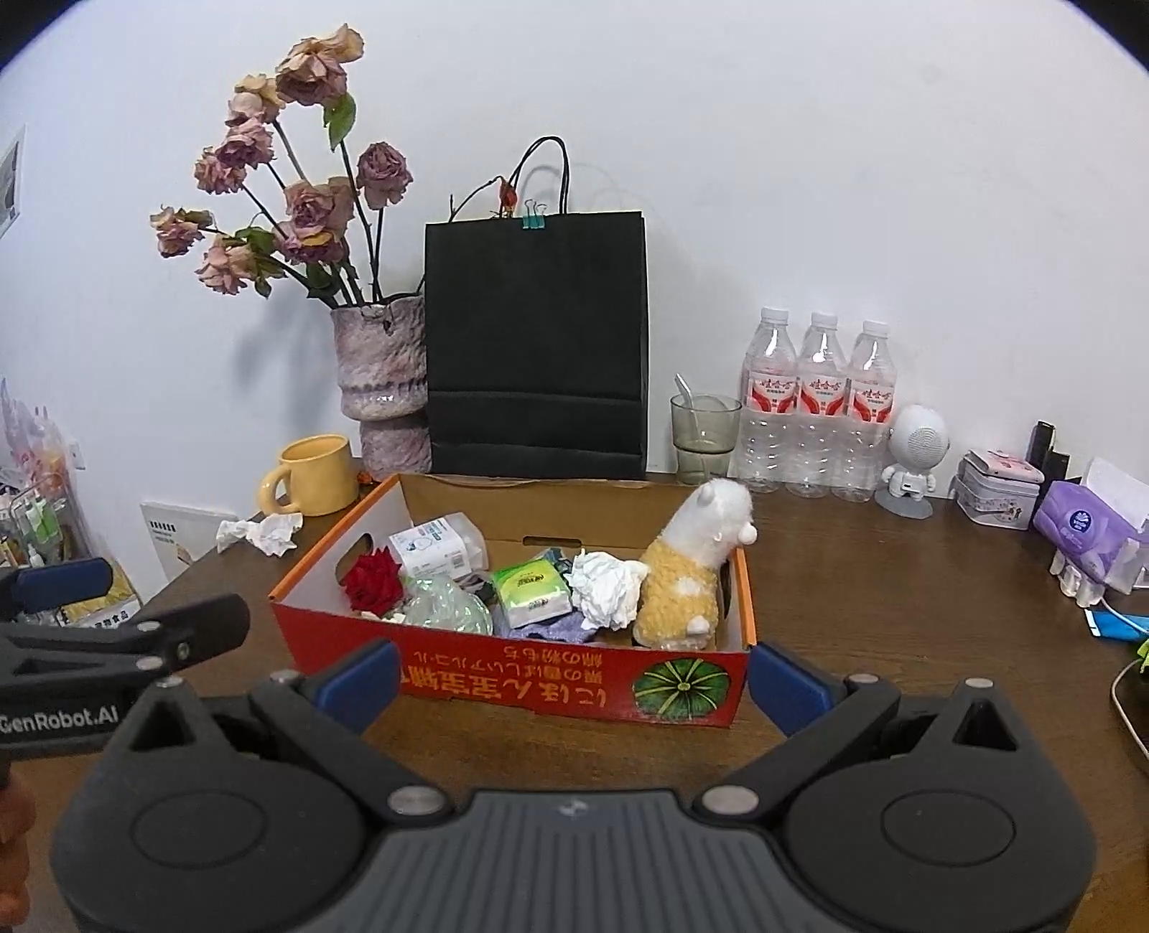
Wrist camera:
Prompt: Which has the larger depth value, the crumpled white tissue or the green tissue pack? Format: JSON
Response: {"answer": "crumpled white tissue"}

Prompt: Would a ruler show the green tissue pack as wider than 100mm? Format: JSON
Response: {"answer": false}

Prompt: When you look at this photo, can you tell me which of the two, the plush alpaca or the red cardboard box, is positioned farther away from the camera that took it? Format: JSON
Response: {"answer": "plush alpaca"}

